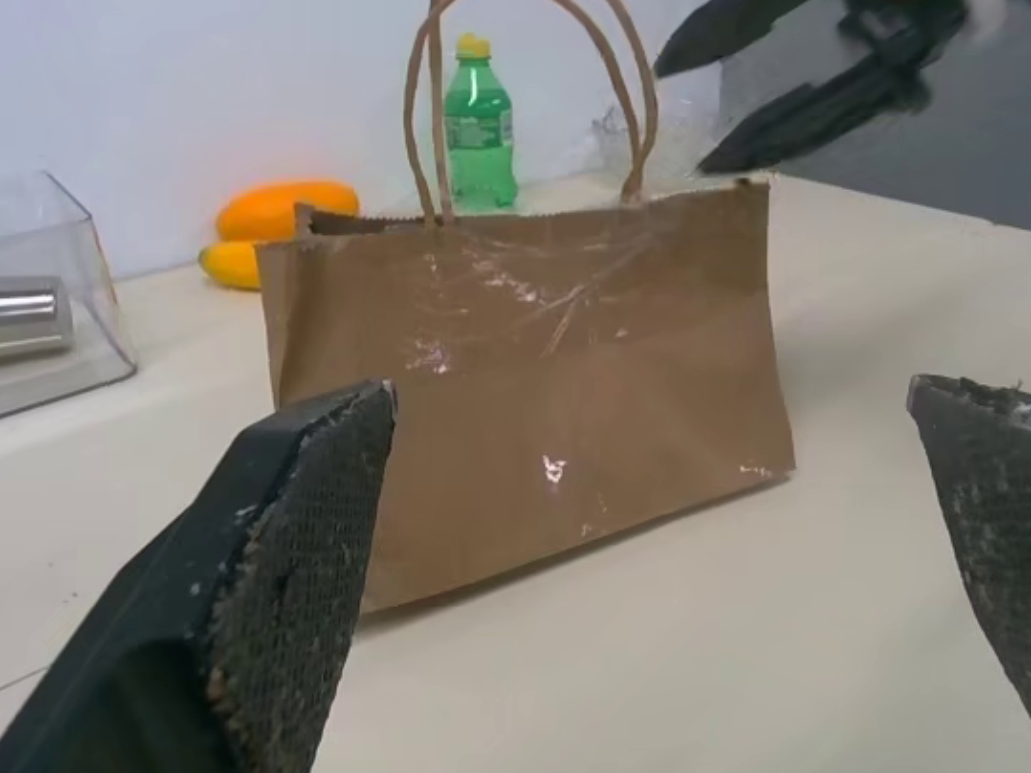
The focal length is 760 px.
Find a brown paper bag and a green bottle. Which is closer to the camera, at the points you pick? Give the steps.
Brown paper bag: pixel (578, 360), depth ≈ 30.3 cm
Green bottle: pixel (475, 102), depth ≈ 64.6 cm
Depths: 30.3 < 64.6
Answer: brown paper bag
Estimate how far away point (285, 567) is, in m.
0.07
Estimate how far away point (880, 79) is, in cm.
25.9
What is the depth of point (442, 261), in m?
0.28
